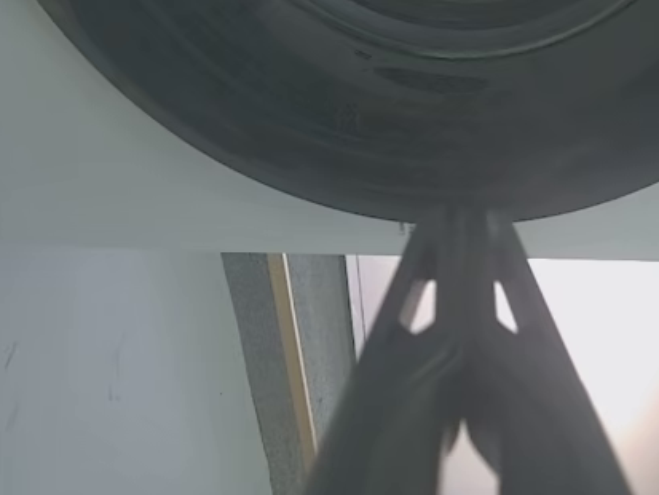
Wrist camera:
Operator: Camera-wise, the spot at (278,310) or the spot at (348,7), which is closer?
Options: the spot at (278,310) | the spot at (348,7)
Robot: the spot at (348,7)
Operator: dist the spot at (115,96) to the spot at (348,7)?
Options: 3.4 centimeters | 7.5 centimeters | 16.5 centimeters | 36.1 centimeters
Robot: 16.5 centimeters
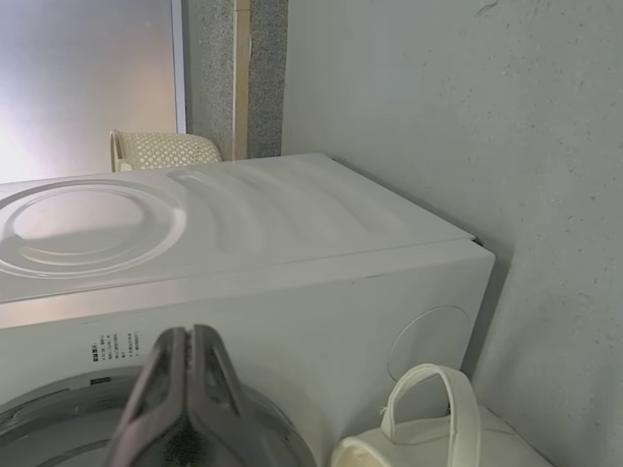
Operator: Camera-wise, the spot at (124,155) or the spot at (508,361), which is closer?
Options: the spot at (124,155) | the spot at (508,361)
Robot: the spot at (508,361)
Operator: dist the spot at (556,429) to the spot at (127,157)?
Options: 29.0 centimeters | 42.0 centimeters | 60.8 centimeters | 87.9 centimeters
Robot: 87.9 centimeters
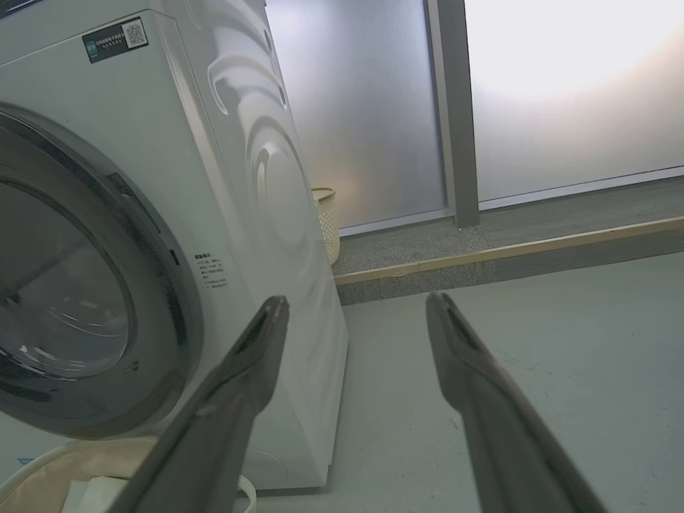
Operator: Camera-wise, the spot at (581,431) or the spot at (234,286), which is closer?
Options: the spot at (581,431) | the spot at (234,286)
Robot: the spot at (234,286)
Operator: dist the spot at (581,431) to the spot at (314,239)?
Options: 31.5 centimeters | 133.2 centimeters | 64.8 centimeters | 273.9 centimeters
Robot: 64.8 centimeters
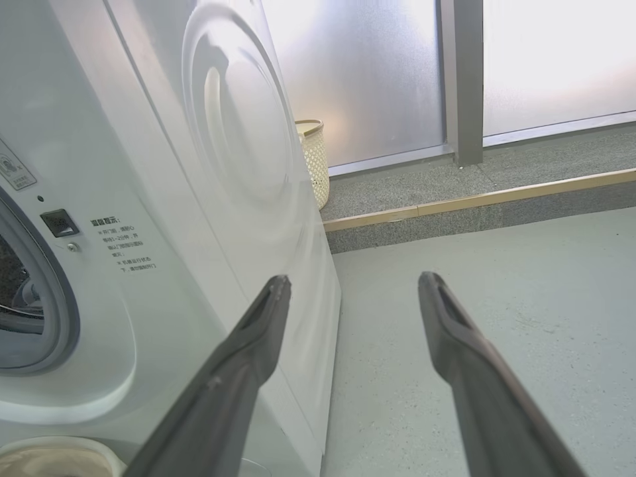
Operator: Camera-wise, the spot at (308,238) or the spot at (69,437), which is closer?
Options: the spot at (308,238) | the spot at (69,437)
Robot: the spot at (69,437)
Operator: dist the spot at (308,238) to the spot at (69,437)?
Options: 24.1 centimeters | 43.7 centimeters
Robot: 43.7 centimeters
